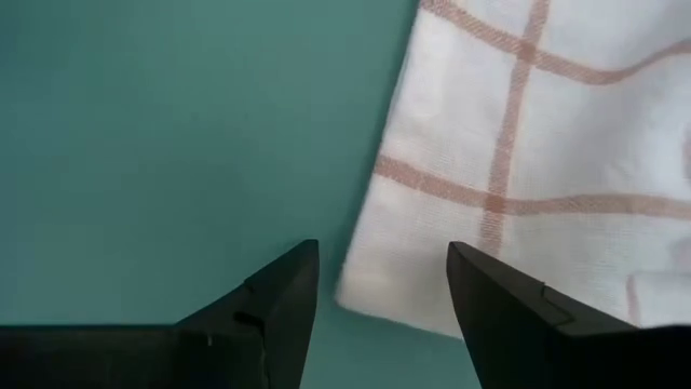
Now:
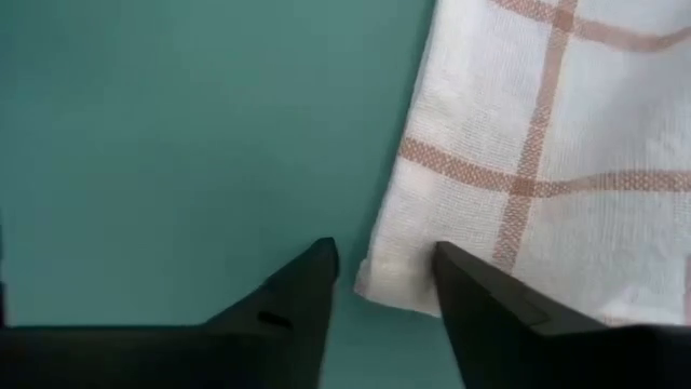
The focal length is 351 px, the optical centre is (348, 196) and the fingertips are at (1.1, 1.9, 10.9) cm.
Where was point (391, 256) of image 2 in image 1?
[368, 266]
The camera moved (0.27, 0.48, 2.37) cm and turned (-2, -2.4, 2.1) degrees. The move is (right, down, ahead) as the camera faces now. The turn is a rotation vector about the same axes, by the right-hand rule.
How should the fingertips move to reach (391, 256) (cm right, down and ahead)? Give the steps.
In image 1: (368, 266)
Lens distortion: small
With the camera's turn undone = (368, 266) rotated by (2, 2.4, -2.1) degrees = (385, 253)
Parallax in x = 385 - 391 = -6 px, too small to triangulate
Depth by eye ≈ 11.1 cm
Right of the camera = (x - centre x) × depth / focal length = (391 - 348) × 11.1 / 351 = 1.4 cm
Down from the camera = (y - centre y) × depth / focal length = (256 - 196) × 11.1 / 351 = 1.9 cm
From the fingertips = (right, down, depth) - fingertips = (1.4, 1.9, 11.1) - (1.1, 1.9, 10.9) = (0.3, 0.0, 0.2) cm
If I closed now, would that point be between the fingertips? yes
